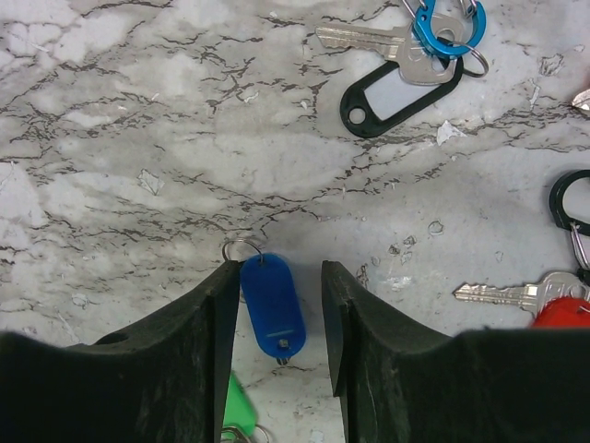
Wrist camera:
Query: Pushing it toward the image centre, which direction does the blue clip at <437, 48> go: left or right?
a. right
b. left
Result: b.
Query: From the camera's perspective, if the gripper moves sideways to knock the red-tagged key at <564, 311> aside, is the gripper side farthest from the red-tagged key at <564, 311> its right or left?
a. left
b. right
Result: a.
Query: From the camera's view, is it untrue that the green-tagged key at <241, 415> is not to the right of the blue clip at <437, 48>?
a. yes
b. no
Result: b.
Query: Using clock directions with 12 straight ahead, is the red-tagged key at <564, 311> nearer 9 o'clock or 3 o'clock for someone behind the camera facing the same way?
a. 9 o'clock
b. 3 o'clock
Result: b.
